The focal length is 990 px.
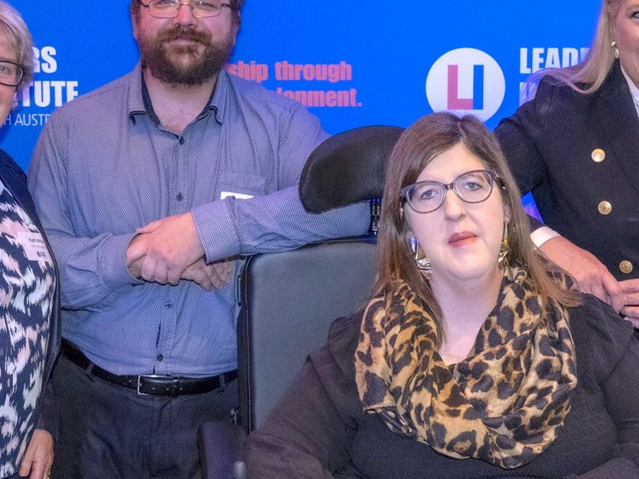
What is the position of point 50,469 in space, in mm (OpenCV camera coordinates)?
(-736, 630, 2718)

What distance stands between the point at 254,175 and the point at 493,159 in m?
0.84

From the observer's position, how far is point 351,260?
2405mm

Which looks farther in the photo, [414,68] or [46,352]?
[414,68]

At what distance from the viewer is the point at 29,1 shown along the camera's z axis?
10.6 ft

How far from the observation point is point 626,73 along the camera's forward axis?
2.49 meters

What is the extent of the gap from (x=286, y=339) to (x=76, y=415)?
73 cm

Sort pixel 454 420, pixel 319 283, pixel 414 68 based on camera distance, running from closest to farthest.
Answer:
pixel 454 420
pixel 319 283
pixel 414 68

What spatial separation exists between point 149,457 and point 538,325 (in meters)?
1.18

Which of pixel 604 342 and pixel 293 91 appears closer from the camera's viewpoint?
pixel 604 342

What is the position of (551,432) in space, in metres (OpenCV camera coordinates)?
(0.47, 0.39, 1.99)

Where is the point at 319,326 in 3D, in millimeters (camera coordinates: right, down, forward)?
(-1, 211, 2389)

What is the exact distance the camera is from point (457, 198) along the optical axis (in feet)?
6.82

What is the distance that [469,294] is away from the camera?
2.13m

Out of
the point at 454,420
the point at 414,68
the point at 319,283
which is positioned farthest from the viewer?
the point at 414,68

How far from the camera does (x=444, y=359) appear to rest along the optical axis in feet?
7.00

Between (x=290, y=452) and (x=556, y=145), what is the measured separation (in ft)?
3.44

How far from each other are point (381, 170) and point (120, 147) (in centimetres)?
85

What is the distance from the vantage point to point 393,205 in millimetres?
2169

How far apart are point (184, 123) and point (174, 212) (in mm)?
259

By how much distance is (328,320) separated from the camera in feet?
7.86

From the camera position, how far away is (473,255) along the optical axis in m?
2.04
